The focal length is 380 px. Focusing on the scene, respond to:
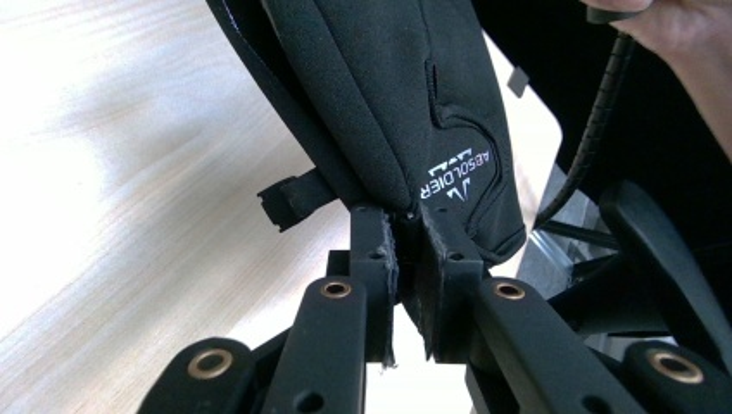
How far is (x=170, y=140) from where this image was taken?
191mm

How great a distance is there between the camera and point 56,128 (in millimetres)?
166

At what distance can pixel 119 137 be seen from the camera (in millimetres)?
178

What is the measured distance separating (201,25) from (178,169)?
0.320ft

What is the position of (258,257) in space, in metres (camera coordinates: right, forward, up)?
(-0.056, 0.195, -0.026)

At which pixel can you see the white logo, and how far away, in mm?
[458,178], 149 mm

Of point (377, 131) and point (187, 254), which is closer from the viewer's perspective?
point (377, 131)

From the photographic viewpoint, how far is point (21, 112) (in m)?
0.161

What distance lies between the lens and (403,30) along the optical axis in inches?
4.18

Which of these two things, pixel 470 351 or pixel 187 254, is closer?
pixel 470 351

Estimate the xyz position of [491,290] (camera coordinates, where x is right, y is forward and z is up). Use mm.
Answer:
(24, 71, -16)

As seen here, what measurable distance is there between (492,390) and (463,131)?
0.106 metres

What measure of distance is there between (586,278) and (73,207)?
0.477 m

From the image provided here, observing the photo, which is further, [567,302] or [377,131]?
[567,302]

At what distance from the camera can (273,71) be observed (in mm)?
88

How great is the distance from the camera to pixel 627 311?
392mm

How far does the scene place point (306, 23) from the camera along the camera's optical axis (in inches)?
3.36

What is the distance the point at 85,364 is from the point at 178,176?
0.089m
